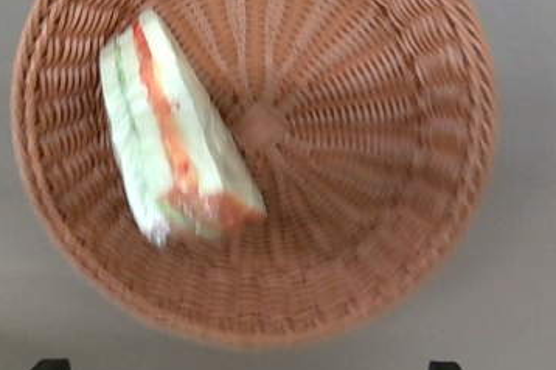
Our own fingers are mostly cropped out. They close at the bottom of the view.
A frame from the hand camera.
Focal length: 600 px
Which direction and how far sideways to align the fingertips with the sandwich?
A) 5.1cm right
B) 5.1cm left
B)
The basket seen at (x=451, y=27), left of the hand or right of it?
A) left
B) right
B)
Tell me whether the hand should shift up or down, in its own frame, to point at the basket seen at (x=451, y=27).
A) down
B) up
B)
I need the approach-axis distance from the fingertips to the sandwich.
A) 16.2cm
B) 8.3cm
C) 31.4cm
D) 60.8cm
A)
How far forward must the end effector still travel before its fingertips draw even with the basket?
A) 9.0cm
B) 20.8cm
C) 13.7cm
B)
